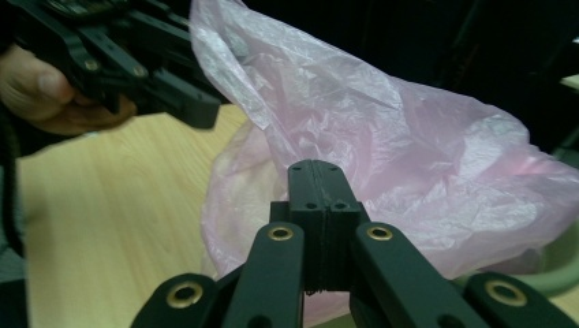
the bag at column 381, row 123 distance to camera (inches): 6.3
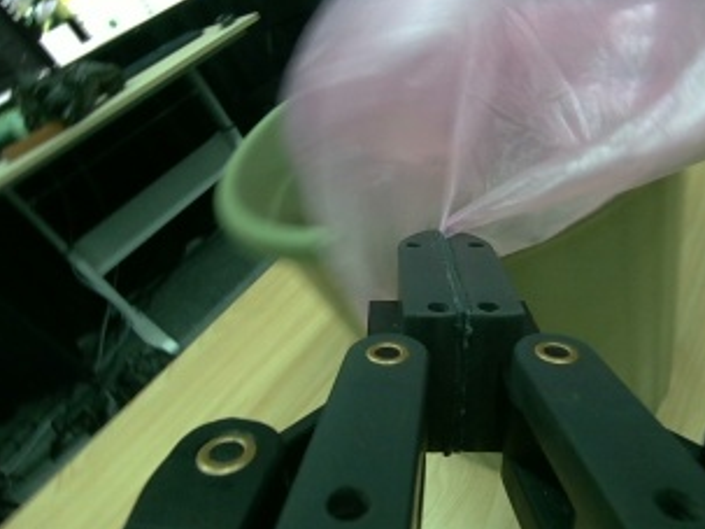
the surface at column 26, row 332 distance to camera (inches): 58.8
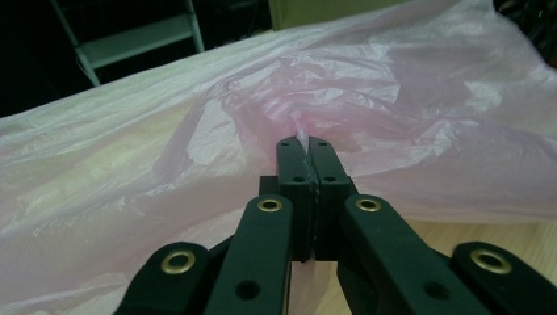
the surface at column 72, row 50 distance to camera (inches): 64.3
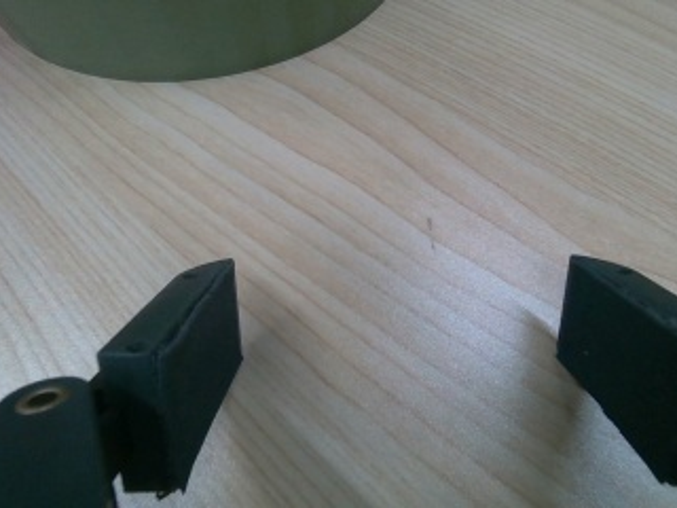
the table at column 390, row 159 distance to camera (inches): 5.1
